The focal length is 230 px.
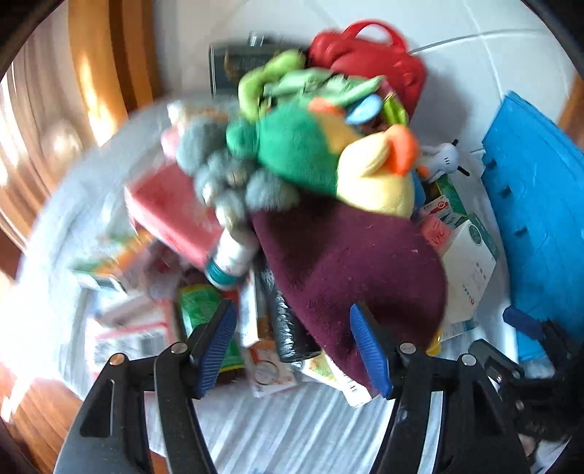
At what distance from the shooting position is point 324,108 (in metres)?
0.18

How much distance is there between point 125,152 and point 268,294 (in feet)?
1.62

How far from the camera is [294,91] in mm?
307

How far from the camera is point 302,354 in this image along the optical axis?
0.14 meters

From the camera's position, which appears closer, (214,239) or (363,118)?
(214,239)

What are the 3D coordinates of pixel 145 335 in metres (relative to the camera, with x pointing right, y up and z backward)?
(-0.132, -0.080, -0.160)

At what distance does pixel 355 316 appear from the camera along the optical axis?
0.10 m

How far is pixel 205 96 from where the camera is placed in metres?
0.56

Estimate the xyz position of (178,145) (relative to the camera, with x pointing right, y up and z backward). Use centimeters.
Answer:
(-11.8, 10.7, -19.6)

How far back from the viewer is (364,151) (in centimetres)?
16.0

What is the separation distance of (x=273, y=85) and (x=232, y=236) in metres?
0.34

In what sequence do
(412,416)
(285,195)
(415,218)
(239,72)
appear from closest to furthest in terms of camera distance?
(412,416)
(285,195)
(415,218)
(239,72)

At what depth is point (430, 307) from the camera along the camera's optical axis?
0.385 ft

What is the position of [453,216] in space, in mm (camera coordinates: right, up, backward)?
(260, 49, -289)

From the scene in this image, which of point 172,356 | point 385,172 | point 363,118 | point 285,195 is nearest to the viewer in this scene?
point 172,356

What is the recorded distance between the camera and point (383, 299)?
12.5 cm

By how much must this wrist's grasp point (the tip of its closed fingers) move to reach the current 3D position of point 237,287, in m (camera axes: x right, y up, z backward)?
(-0.052, -0.004, -0.079)

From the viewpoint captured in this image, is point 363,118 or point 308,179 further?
point 363,118

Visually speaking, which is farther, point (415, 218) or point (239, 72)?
point (239, 72)

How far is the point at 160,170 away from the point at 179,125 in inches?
3.98

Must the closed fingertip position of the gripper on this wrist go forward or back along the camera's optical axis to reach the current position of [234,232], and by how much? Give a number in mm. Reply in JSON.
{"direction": "forward", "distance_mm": 66}

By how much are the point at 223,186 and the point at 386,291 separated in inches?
6.40

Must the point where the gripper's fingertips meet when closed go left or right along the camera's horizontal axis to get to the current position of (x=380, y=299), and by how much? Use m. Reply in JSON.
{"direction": "right", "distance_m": 0.054}

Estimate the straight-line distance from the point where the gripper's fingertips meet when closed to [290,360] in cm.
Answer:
4.9

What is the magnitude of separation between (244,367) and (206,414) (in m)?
0.07

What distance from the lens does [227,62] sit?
17.36 inches

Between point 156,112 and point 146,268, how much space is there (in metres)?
0.59
